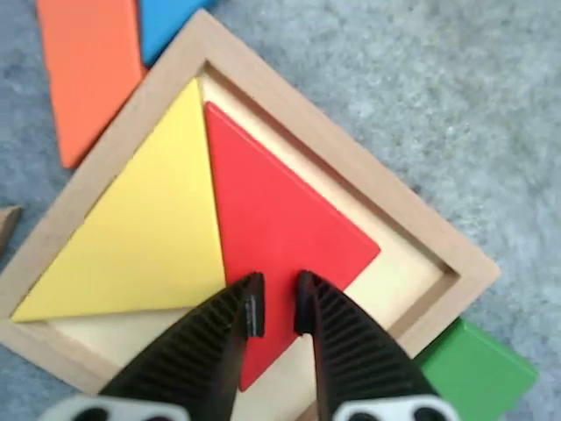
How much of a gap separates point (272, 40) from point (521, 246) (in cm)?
10.4

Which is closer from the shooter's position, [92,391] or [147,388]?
[147,388]

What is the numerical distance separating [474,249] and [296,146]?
63 millimetres

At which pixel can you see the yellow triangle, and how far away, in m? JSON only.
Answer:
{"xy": [145, 238], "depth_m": 0.116}

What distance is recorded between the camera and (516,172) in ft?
0.41

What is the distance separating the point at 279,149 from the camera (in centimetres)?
11.9

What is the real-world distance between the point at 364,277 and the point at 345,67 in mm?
66

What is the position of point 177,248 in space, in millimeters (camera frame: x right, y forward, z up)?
(-33, 117, -11)

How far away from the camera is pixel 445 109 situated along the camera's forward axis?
120 mm

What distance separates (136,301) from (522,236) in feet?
0.41

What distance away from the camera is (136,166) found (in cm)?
11.0

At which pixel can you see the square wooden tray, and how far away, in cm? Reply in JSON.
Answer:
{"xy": [351, 161], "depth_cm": 11.4}

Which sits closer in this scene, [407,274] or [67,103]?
[67,103]

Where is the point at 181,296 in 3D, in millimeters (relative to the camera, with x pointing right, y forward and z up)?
(-33, 121, -26)

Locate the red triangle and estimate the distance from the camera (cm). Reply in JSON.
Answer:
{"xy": [280, 220], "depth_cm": 12.0}

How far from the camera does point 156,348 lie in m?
0.09

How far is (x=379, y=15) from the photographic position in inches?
4.43

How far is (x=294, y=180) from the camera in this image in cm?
11.6

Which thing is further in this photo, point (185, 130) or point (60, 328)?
point (60, 328)

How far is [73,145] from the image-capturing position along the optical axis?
11.0 cm
